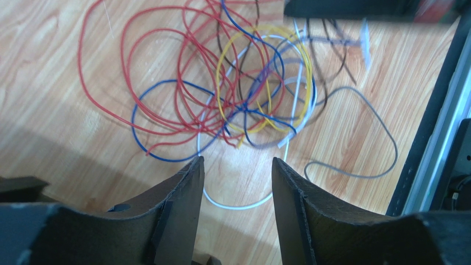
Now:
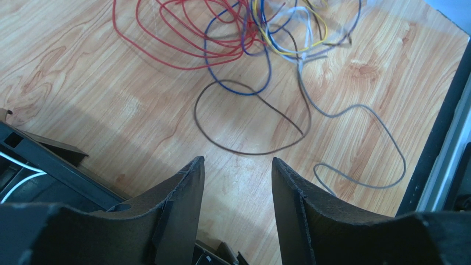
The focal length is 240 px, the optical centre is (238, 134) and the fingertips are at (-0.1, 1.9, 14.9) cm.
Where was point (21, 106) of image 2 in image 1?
out of view
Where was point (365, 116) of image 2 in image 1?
[356, 102]
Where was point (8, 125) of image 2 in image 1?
out of view
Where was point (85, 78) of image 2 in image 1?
[31, 93]
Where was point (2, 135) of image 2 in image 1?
out of view
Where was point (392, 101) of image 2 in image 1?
[384, 82]
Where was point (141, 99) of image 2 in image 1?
[103, 110]
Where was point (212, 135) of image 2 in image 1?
[189, 143]
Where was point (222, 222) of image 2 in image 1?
[209, 235]
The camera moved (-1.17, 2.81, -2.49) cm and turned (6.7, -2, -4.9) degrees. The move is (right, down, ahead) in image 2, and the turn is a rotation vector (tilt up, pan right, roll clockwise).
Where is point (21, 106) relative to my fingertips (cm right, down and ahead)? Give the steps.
Same point in image 1: out of view, so can't triangulate
Depth ≈ 20.5 cm
Right of the camera ≈ -18.9 cm
Down from the camera ≈ -2.5 cm
Offset = (right, down, depth) - fingertips = (-18.9, -2.5, 20.5) - (-0.1, 1.9, 14.9) = (-18.8, -4.4, 5.6) cm
Would the fingertips close on that exact spot? no
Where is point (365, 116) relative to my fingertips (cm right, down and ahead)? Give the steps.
Same point in image 1: (356, 102)
Lens distortion: small
With the camera's turn undone = (356, 102) rotated by (-6.7, 2, 4.9) degrees = (367, 141)
Shift in y = 141 - 116 = 25 px
Pixels from centre = 141 - 134 = 7 px
Depth = (focal length · move down - pixels from centre · move ahead) / shift = (240 · 2.81 - 7 · (-2.49)) / 25 = (674.4 - (-17.43)) / 25 = 691.83 / 25 = 27.7 cm
Right of the camera = (x - centre x) · depth / focal length = (365 - 238) · 27.7 / 240 = 14.7 cm
Down from the camera = (y - centre y) · depth / focal length = (116 - 134) · 27.7 / 240 = -2.1 cm
Offset = (right, down, depth) - fingertips = (14.7, -2.1, 27.7) - (-0.1, 1.9, 14.9) = (14.8, -4.0, 12.8) cm
Would the fingertips close on that exact spot? no
